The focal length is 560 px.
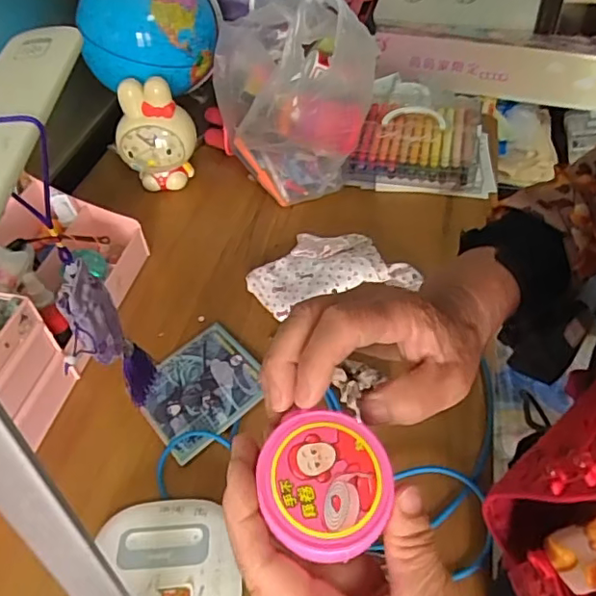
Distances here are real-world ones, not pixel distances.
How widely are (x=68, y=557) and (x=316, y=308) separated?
22.5cm

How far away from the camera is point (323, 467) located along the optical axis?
269mm

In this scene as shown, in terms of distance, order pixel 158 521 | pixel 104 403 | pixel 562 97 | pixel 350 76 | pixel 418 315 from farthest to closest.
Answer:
1. pixel 562 97
2. pixel 350 76
3. pixel 104 403
4. pixel 158 521
5. pixel 418 315

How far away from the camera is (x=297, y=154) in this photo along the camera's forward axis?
33.68 inches

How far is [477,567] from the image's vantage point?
55.5cm

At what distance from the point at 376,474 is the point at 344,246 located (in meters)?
0.52

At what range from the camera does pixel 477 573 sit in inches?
21.78

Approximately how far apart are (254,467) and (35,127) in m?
0.21

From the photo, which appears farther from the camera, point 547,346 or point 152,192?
point 152,192

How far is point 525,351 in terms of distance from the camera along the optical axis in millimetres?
370

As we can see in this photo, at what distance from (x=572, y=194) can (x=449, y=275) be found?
4.21 inches

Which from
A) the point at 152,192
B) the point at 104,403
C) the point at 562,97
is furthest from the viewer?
the point at 562,97

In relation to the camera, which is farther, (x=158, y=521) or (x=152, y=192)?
(x=152, y=192)

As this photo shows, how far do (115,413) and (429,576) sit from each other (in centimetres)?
49.4

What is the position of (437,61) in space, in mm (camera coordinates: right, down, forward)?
(303, -517, 1169)

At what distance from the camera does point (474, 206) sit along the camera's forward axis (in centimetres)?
86.1

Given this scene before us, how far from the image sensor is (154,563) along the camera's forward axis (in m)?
0.55

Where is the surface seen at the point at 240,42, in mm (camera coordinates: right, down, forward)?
(-88, -384, 795)

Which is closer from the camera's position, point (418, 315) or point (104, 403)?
point (418, 315)

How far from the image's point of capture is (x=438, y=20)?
125.5cm

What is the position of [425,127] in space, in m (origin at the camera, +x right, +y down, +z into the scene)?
(0.198, -0.268, 0.852)

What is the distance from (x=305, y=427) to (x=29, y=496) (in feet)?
0.52

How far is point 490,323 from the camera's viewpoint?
345 millimetres
